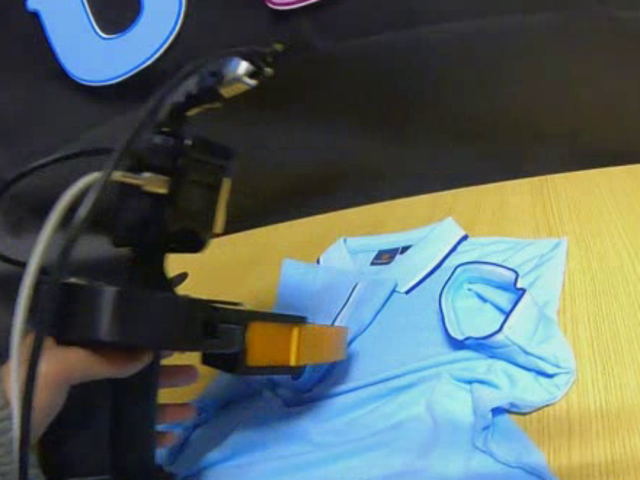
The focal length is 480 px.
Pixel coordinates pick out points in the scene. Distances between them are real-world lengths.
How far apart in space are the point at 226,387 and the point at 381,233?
0.970 ft

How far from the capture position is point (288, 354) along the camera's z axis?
23.8cm

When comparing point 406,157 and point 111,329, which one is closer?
point 111,329

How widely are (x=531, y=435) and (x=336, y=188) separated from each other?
0.495m

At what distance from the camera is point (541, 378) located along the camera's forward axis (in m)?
0.233

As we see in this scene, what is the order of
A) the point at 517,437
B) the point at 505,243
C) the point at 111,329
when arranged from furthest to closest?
1. the point at 505,243
2. the point at 517,437
3. the point at 111,329

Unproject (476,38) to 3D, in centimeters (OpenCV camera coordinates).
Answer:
(15.1, -25.6, 45.1)

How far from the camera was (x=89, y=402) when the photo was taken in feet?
0.655

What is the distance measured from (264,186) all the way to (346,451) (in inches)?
19.48

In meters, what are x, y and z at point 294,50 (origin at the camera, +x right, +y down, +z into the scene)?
(-0.046, -0.251, 0.516)

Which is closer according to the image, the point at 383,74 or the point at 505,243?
the point at 505,243

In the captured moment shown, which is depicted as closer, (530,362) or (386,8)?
(530,362)

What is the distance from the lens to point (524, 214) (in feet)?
1.558

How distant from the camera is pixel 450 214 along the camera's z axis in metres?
0.540

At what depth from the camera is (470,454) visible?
21.3 cm

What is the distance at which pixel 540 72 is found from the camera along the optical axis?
45.6cm

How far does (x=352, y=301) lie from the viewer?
1.437ft

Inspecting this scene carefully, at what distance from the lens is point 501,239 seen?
44.9cm

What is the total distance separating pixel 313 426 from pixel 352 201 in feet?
1.417

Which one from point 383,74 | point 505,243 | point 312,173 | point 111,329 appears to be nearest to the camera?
point 111,329

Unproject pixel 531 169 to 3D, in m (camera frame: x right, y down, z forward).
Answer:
(0.265, -0.109, 0.550)

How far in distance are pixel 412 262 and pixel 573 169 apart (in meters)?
0.268

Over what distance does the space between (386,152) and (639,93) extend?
1.070 ft
